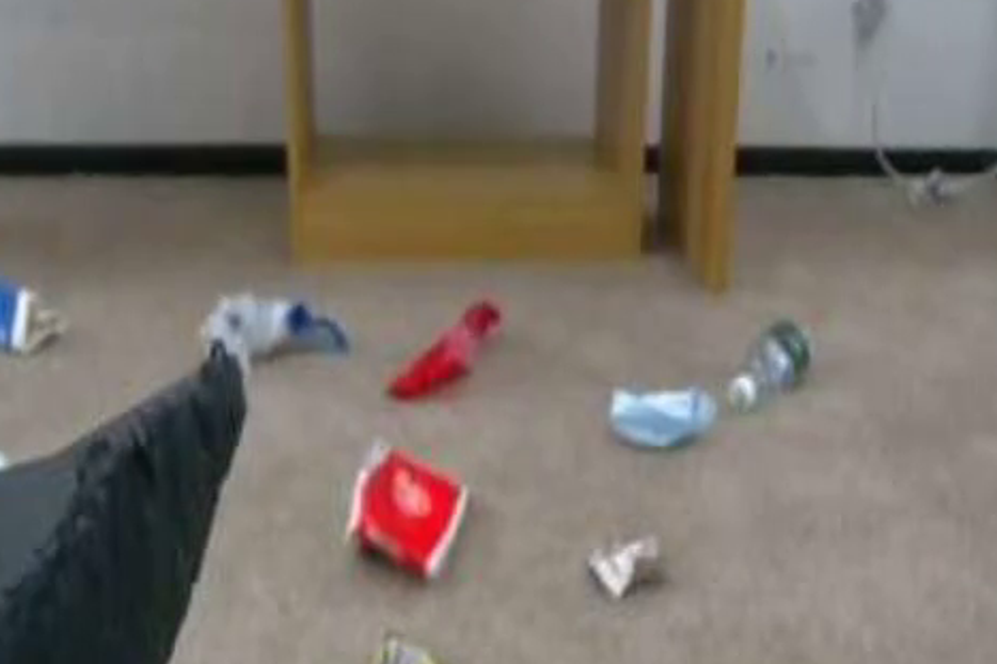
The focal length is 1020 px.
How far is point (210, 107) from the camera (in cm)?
202.2
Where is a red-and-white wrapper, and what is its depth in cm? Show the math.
Pixel: (410, 504)
Edge pixels: (355, 487), (455, 535)
Size in pixels = sqrt((455 - 355)^2 + (535 - 487)^2) = 111 px
Physical size ≈ 10.1 cm
Distance = focal length * physical size / size in pixels = 1020 * 10.1 / 111 = 92.8 cm
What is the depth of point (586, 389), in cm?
132.4
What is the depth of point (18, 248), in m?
1.649
